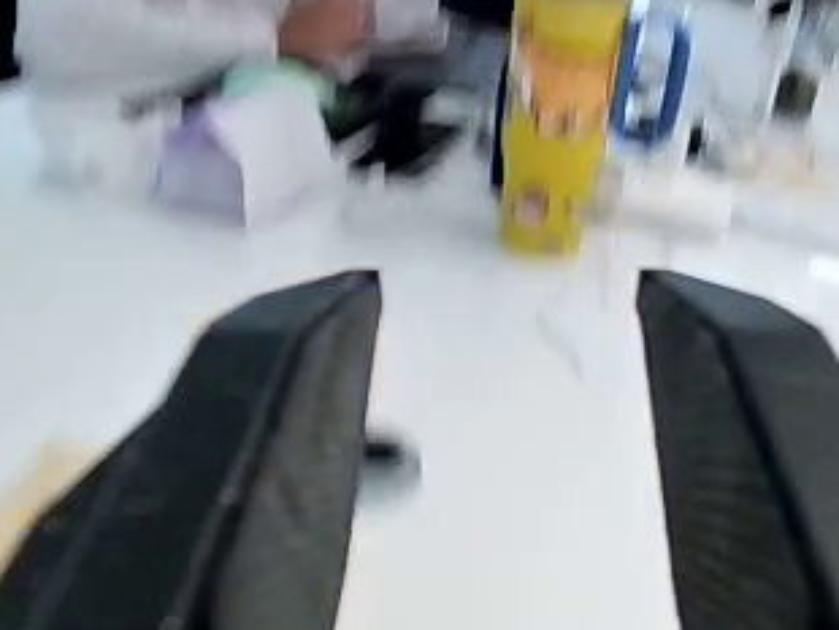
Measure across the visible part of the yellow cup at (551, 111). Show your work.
Real size ≈ 7.3 cm
Edges: (507, 105), (606, 119)
Size in the image = sqrt((606 - 507)^2 + (119 - 105)^2) = 100 px
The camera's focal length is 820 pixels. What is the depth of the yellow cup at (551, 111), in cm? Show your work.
Depth = focal length * real size / size in the image = 820 * 7.3 / 100 = 59.9 cm
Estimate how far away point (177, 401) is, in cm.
6.6
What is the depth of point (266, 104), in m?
0.678
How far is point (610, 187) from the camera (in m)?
0.693
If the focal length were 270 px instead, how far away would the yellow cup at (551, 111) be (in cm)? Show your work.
Depth = focal length * real size / size in the image = 270 * 7.3 / 100 = 19.7 cm
